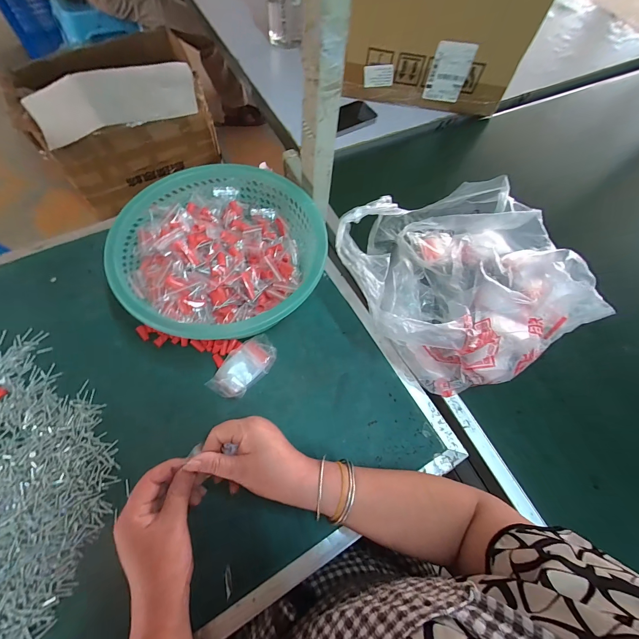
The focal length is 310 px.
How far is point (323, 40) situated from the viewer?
11.92 inches

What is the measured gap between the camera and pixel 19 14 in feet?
5.551

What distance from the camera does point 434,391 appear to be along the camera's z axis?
41.3 cm

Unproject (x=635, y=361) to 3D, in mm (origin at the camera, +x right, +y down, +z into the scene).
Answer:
(593, 79, 575)

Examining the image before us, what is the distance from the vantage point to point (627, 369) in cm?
61.0

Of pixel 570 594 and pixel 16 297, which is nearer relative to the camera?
pixel 570 594

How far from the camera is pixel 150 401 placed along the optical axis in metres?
0.408

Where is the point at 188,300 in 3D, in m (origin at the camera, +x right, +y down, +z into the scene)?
(-0.168, -0.024, 0.394)

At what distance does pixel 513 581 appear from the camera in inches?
9.00

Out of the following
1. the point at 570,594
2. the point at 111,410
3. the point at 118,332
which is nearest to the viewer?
the point at 570,594

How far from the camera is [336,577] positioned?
40.0 centimetres

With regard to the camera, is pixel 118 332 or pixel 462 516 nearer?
pixel 462 516

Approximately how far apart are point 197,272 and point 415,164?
0.713 metres

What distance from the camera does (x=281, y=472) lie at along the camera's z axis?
12.13 inches

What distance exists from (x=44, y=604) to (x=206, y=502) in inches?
6.86

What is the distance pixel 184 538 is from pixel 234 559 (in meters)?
0.092

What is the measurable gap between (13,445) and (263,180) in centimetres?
47.7

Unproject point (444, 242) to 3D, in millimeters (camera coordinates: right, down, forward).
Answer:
(209, -128, 513)

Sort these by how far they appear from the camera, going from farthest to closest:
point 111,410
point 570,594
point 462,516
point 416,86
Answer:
1. point 416,86
2. point 111,410
3. point 462,516
4. point 570,594

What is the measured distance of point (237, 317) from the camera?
1.346ft

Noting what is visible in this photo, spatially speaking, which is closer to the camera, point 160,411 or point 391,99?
point 160,411

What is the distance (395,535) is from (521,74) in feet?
5.058

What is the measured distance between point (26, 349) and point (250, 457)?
0.369 m
